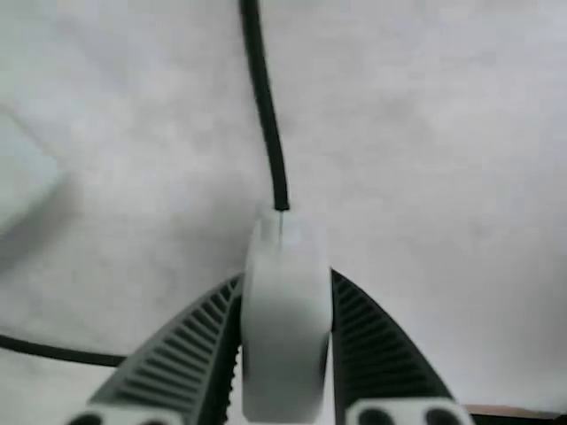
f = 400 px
How far off is the table at (443, 133) from whoever took this picture (cm)? Answer: Approximately 10.2 centimeters
From this vantage point, how far off is the white two-prong plug at (285, 328) (cm)? Answer: Approximately 10.2 centimeters
Can you tell me whether the point at (477, 230) or the point at (207, 96) is closer to the camera? Answer: The point at (207, 96)
Tell me if the point at (559, 360) is farther away than the point at (413, 29). Answer: Yes
